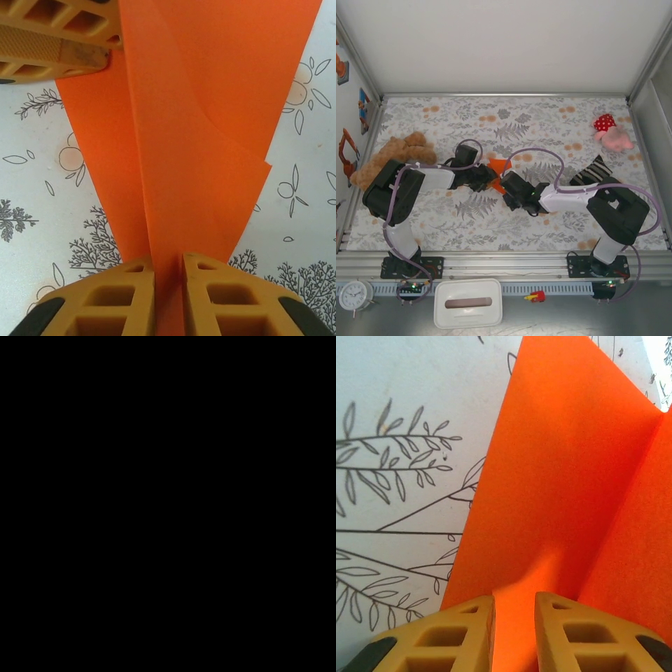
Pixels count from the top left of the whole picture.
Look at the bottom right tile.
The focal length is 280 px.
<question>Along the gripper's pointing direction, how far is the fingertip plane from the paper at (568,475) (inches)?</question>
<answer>around 0.5in</answer>
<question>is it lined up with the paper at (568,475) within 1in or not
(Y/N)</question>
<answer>N</answer>
